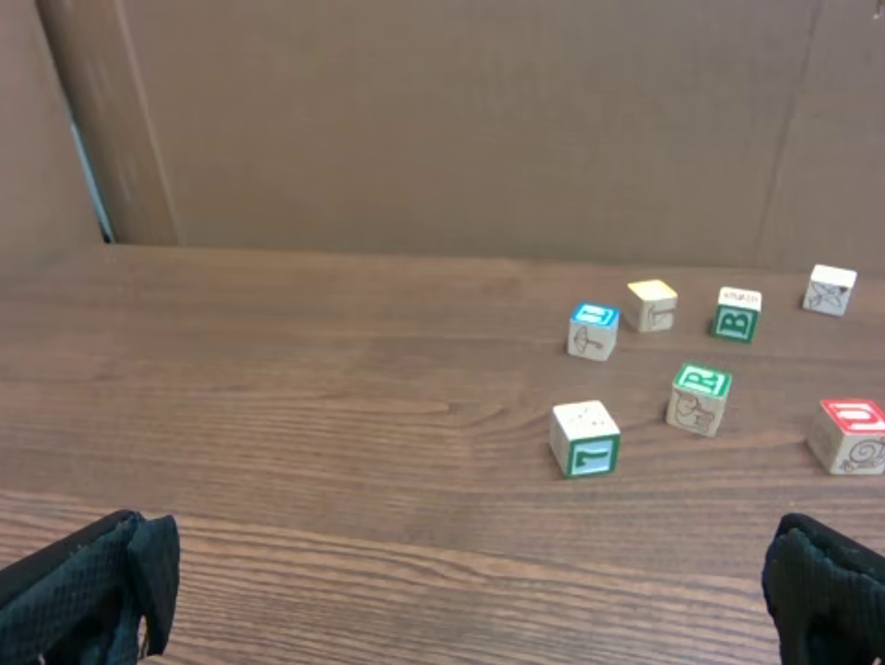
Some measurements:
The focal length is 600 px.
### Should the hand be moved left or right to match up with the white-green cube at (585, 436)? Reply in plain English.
Right for the white-green cube at (585, 436).

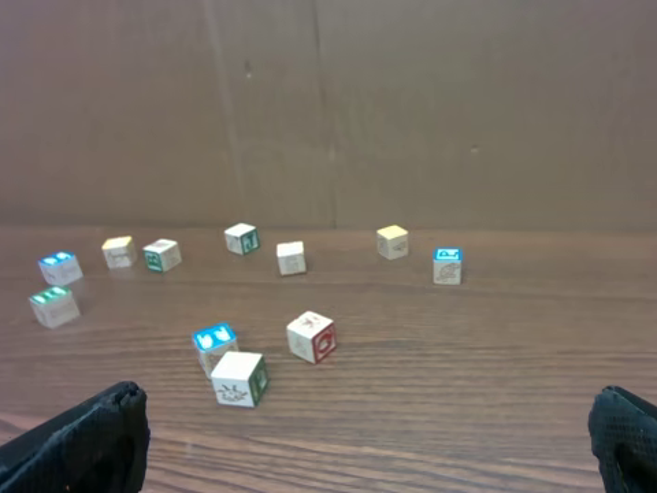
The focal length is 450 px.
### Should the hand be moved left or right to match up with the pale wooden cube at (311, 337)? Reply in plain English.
Left for the pale wooden cube at (311, 337).

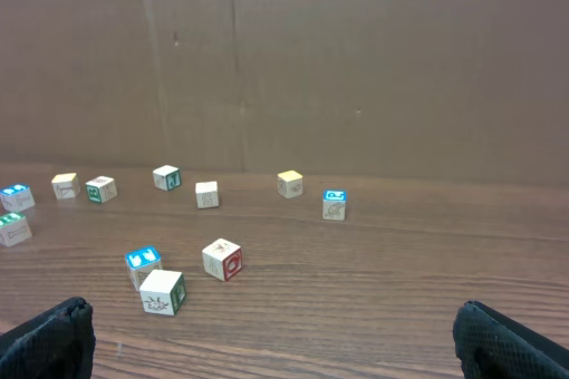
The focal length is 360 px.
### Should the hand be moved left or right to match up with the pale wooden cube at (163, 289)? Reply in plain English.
Left for the pale wooden cube at (163, 289).

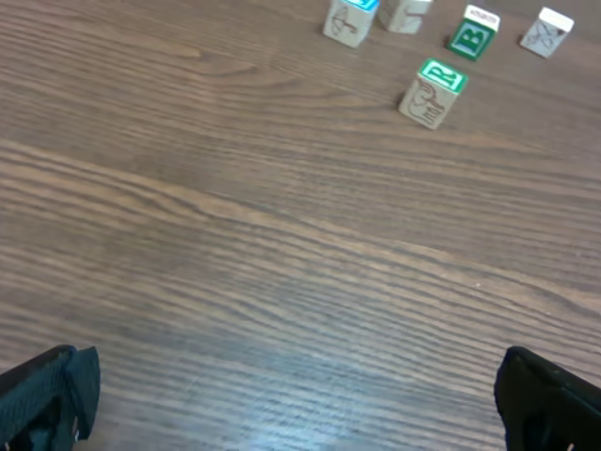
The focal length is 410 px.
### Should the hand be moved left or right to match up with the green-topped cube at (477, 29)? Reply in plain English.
Right for the green-topped cube at (477, 29).

